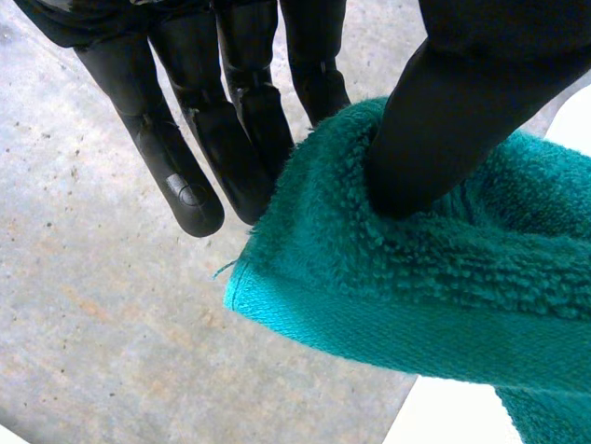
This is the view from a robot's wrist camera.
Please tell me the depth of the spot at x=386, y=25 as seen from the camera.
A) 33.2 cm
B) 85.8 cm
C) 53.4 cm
B
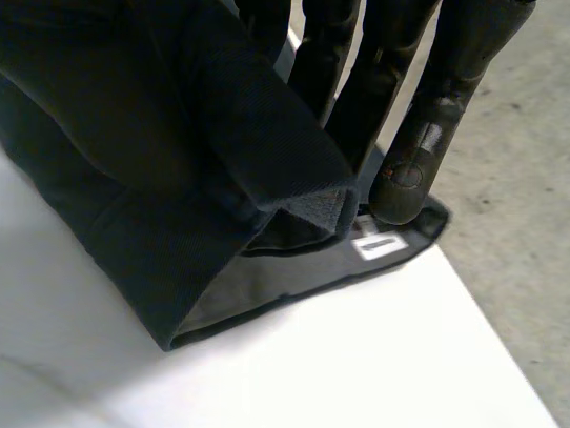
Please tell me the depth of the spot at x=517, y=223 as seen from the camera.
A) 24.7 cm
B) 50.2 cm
B
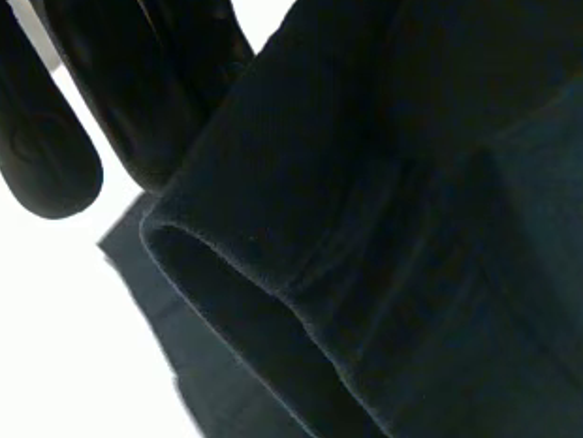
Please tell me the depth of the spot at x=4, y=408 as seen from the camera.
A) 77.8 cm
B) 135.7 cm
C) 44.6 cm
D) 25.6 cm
C
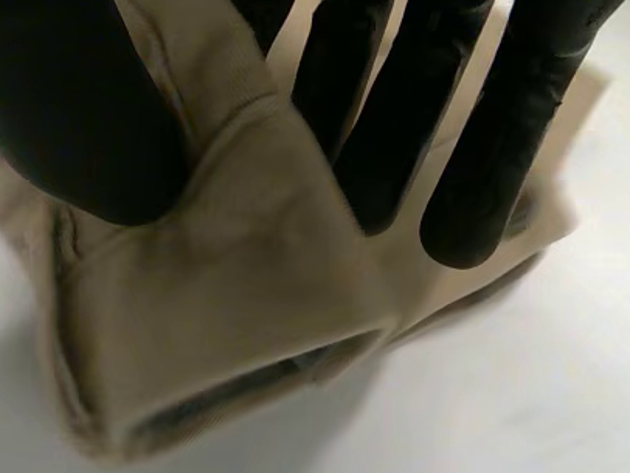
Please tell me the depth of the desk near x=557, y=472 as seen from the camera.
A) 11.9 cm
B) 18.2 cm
B
